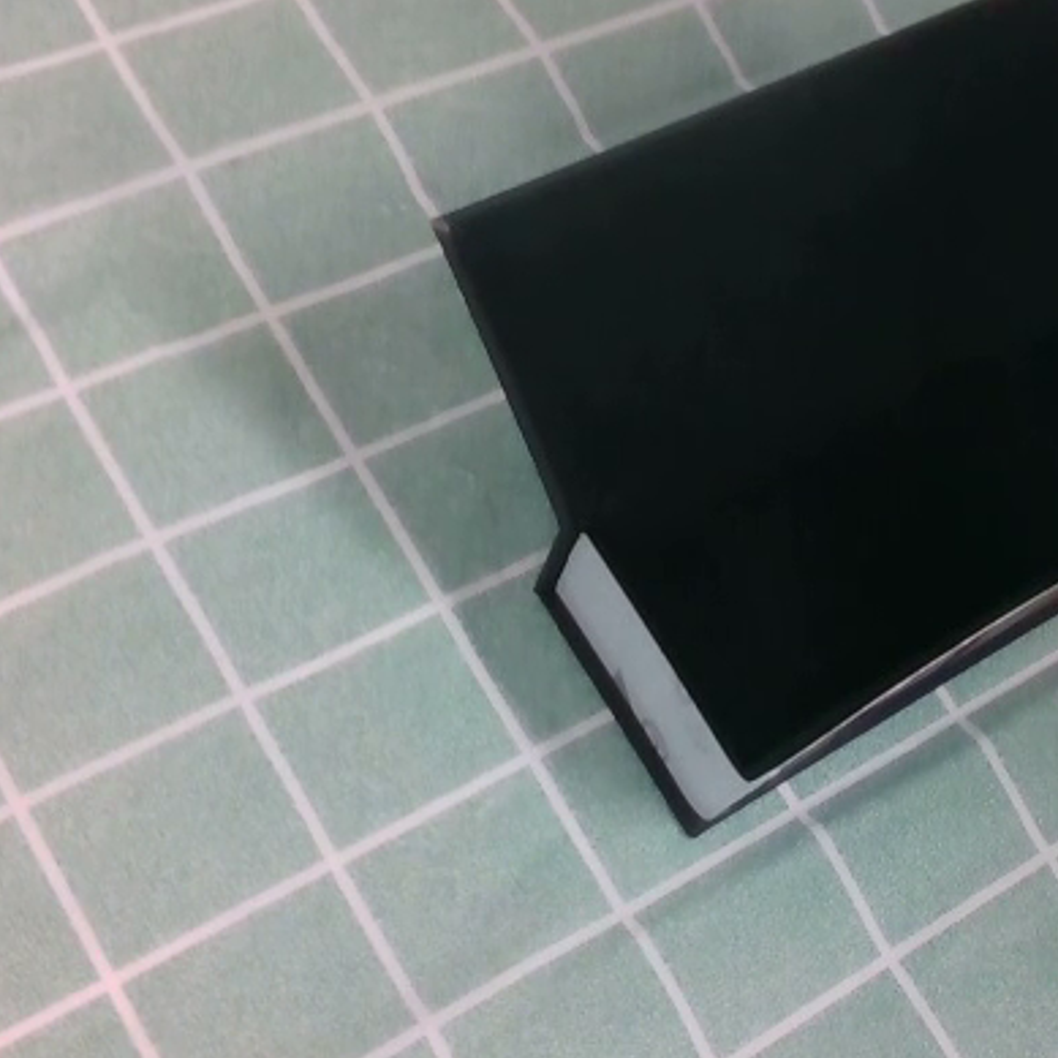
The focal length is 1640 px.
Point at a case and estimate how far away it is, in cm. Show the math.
Position in the image: (868, 439)
Endpoints: (715, 107), (971, 654)
Span in pixels = √((971 - 715)² + (654 - 107)²) = 604 px
Real span ≈ 12.5 cm
Distance from the camera = focal length × real span / span in pixels = 1640 × 12.5 / 604 = 33.9 cm
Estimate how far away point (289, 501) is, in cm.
36.2
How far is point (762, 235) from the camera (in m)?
0.34
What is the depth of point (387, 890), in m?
0.34
